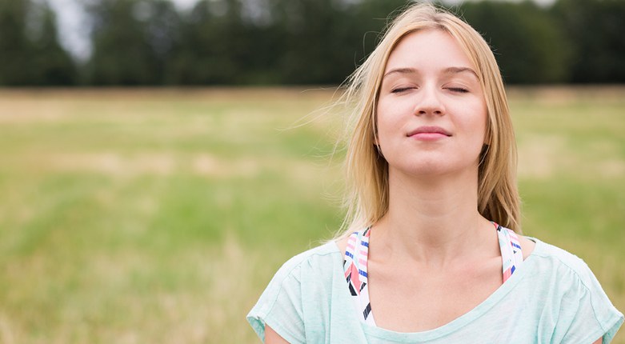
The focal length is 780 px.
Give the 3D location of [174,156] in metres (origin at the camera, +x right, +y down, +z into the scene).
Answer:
(-3.70, -0.42, 21.06)

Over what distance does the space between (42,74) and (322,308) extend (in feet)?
269

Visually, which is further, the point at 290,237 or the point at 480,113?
the point at 290,237

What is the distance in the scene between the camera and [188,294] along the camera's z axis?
24.2ft

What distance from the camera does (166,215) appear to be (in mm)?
11875

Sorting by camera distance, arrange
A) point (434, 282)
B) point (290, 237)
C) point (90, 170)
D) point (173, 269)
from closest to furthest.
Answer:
point (434, 282) → point (173, 269) → point (290, 237) → point (90, 170)

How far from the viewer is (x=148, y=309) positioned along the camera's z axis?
6828 millimetres

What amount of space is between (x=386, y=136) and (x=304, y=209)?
393 inches

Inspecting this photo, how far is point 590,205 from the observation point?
1252 cm

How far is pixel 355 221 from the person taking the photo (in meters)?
3.00

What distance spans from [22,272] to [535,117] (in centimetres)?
3164

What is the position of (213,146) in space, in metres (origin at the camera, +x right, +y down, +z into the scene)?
(-3.07, -0.81, 24.30)

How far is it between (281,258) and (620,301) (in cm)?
367

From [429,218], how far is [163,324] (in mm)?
4174

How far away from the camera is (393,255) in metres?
2.68

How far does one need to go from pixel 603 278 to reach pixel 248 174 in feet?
36.0

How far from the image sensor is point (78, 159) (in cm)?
2033

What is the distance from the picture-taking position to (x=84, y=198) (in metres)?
13.9

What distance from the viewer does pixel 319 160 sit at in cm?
1988

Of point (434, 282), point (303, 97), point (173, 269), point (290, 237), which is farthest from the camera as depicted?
point (303, 97)

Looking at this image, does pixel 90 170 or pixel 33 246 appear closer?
pixel 33 246

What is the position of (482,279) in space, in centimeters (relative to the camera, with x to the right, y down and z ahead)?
(56, 35, 256)

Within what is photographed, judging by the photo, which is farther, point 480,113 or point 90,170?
point 90,170
